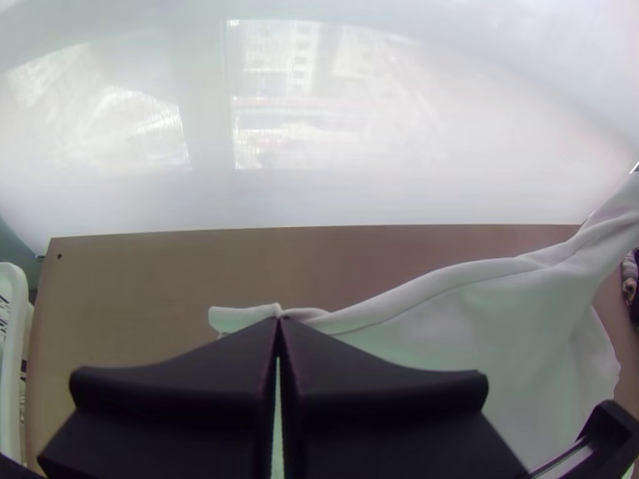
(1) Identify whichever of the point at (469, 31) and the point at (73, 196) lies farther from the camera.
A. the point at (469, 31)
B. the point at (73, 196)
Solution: B.
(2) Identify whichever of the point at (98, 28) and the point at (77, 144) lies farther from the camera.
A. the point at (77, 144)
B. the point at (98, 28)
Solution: A.
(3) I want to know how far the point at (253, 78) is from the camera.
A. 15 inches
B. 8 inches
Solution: A.
